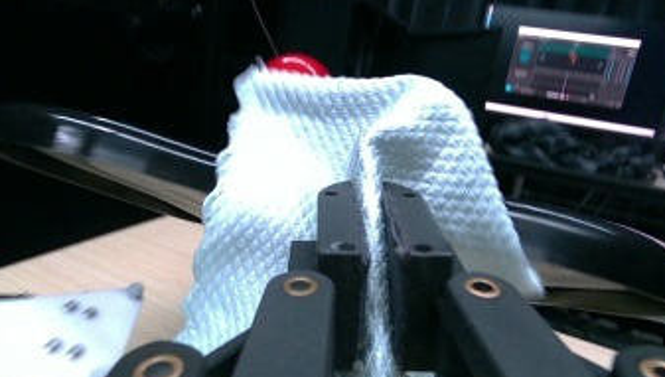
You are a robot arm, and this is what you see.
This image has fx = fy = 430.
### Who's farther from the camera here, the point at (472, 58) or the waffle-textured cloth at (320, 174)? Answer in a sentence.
Seen from the camera, of the point at (472, 58) and the waffle-textured cloth at (320, 174) the further one is the point at (472, 58).

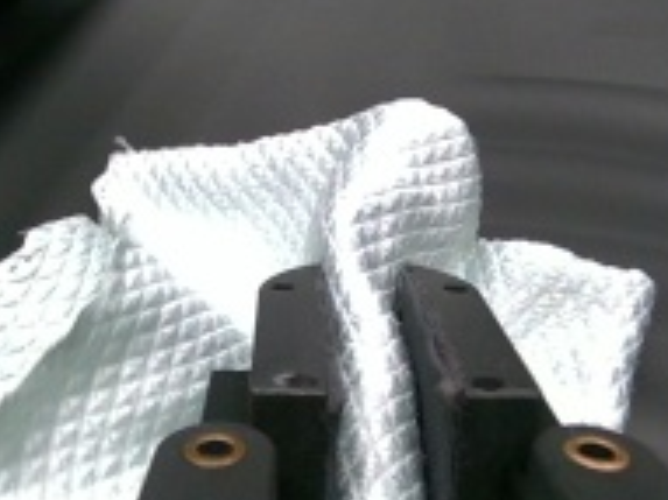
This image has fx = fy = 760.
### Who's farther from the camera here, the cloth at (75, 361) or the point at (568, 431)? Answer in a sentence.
Seen from the camera, of the cloth at (75, 361) and the point at (568, 431) the further one is the cloth at (75, 361).

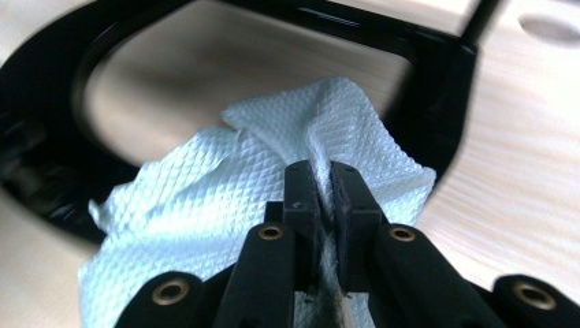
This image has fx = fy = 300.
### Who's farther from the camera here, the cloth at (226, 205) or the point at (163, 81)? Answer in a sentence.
Seen from the camera, of the cloth at (226, 205) and the point at (163, 81) the further one is the point at (163, 81).

